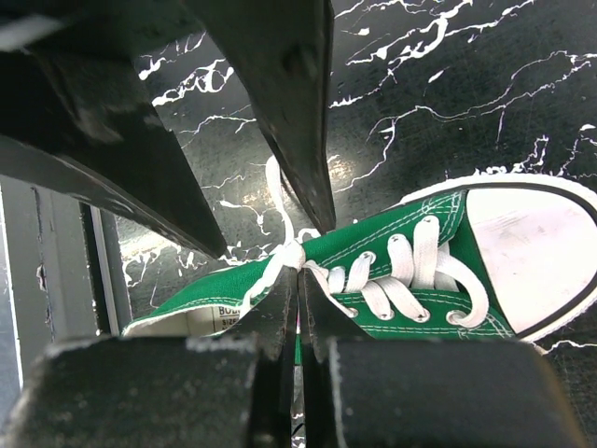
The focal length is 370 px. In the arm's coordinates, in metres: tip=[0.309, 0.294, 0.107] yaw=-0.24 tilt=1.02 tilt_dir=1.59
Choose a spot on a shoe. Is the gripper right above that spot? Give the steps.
Shoe: at (478, 257)
Going straight down, the gripper lands at: (331, 272)
Error right in the image ≈ 0.069 m
Error up in the image ≈ 0.007 m
Image right, in the arm's axes = (cos(yaw), sin(yaw)) = (cos(-0.24), sin(-0.24)) = (0.971, -0.238)
Image up, in the arm's axes = (-sin(yaw), cos(yaw)) = (0.238, 0.971)
Move = error right × image right + error up × image up = 0.069 × (0.971, -0.238) + 0.007 × (0.238, 0.971) = (0.069, -0.010) m
Goal = tip + move = (0.309, 0.294) + (0.069, -0.010) = (0.378, 0.284) m
Distance to move = √(0.069² + (-0.010)²) = 0.070 m
Lined up (within 0.02 m)? 0.070 ≥ 0.02, so no
